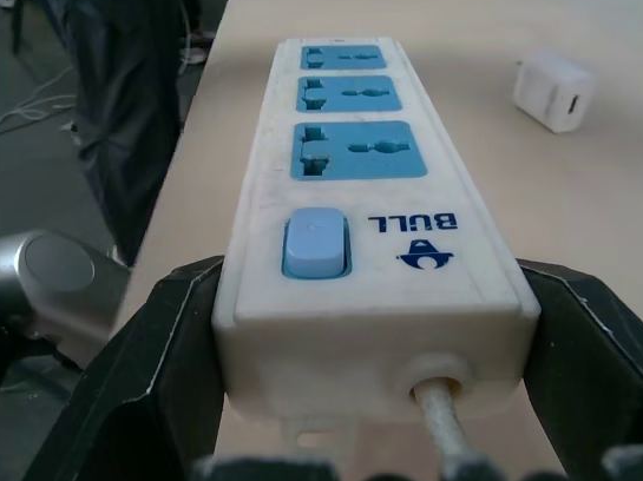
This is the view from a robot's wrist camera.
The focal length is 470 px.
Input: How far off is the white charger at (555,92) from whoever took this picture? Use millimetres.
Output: The camera is 277 mm from the white charger at (555,92).
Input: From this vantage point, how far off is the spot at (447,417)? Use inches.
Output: Approximately 3.0 in.
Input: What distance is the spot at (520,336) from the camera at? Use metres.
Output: 0.076 m.
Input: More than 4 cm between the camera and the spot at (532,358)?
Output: yep
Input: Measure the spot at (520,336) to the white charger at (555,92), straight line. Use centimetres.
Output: 25.2 cm or so.
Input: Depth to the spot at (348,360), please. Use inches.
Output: Looks like 3.1 in.
